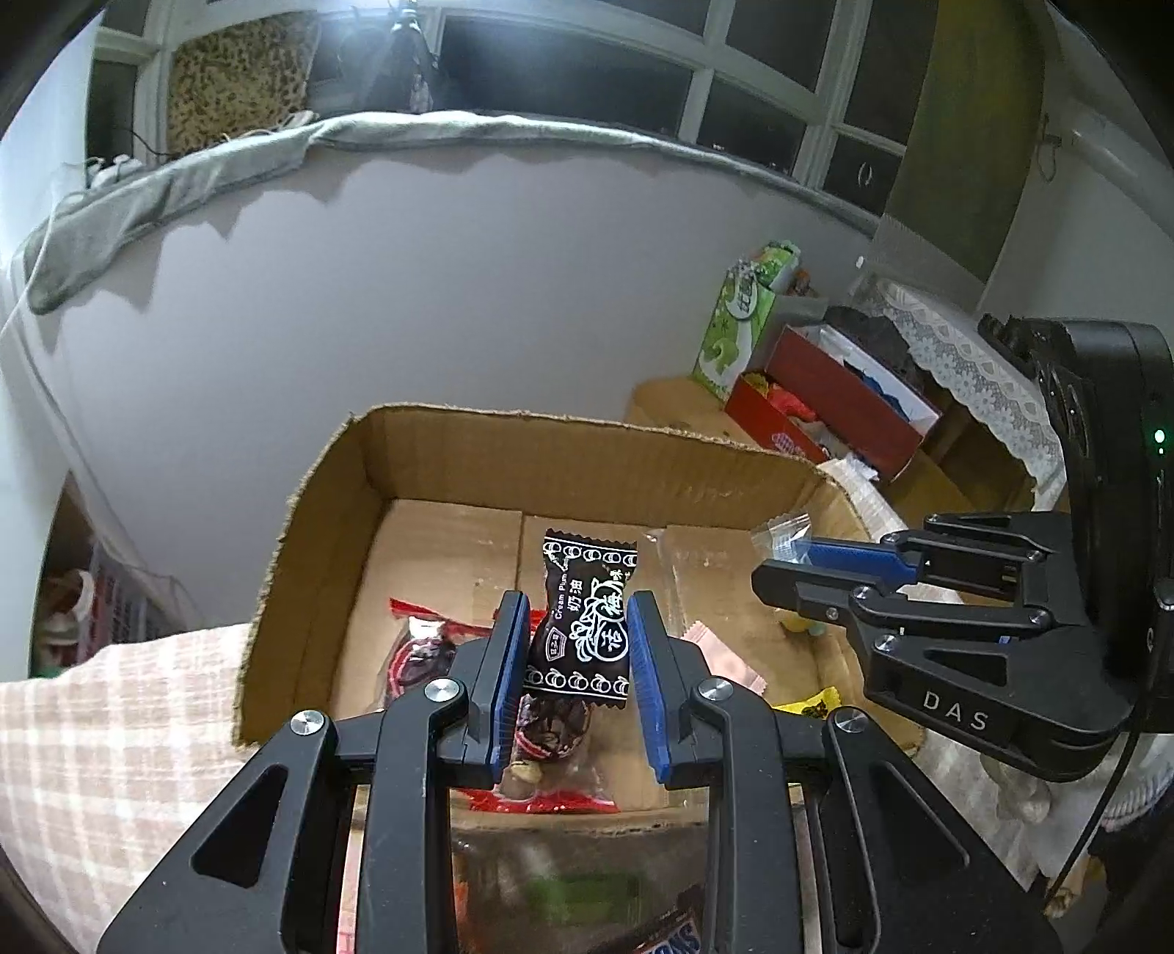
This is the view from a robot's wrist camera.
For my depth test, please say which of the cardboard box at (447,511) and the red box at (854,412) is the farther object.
the red box
